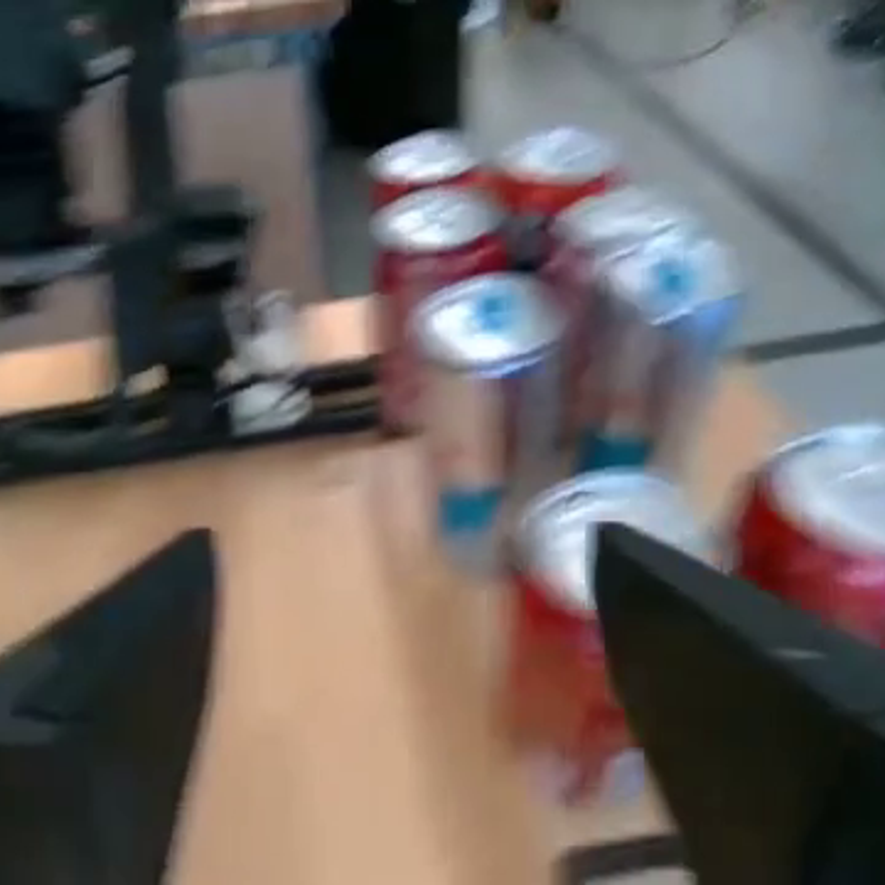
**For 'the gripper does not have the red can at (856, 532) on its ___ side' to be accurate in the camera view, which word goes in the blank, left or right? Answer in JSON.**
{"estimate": "left"}

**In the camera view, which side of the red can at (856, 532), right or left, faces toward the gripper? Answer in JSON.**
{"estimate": "left"}

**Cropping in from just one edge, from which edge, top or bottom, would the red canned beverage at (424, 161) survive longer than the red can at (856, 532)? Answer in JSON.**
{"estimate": "bottom"}

